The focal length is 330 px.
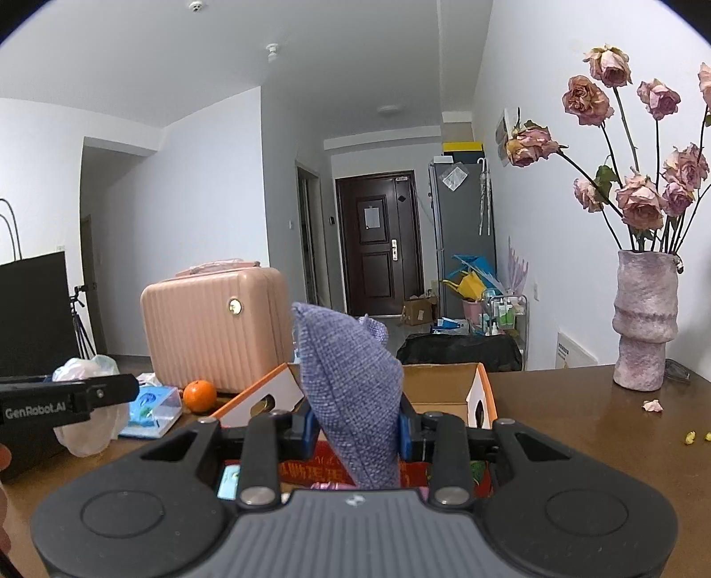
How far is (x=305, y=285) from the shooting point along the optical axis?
3.682 m

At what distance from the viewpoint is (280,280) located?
2.094ft

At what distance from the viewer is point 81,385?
0.388 ft

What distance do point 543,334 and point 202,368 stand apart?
1.659m

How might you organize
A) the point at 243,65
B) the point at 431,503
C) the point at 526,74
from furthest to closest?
the point at 243,65
the point at 526,74
the point at 431,503

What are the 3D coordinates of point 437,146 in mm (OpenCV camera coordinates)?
(1165, -2503, 4197)

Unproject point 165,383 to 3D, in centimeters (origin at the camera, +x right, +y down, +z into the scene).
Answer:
(-41.6, 13.7, 62.7)

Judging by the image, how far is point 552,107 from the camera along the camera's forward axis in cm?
102.4

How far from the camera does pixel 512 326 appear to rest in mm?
1839

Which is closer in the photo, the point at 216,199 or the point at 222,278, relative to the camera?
the point at 222,278

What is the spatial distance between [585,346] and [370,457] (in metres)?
1.319

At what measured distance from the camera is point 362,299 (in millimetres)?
5019

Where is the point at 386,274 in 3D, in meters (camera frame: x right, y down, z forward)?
(0.442, -0.680, 4.862)

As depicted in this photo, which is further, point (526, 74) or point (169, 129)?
point (169, 129)

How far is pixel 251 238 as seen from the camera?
2.808 meters

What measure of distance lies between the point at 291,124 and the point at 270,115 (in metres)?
0.529

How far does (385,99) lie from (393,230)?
2009mm

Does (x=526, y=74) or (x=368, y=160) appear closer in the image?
(x=526, y=74)

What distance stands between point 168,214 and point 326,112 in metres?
2.141

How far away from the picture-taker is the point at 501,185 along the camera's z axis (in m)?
2.283

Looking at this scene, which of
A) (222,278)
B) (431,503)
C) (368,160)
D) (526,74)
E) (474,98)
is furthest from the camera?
(368,160)

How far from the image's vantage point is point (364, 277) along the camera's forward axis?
4.936 meters

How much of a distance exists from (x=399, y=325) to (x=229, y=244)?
240.8 centimetres
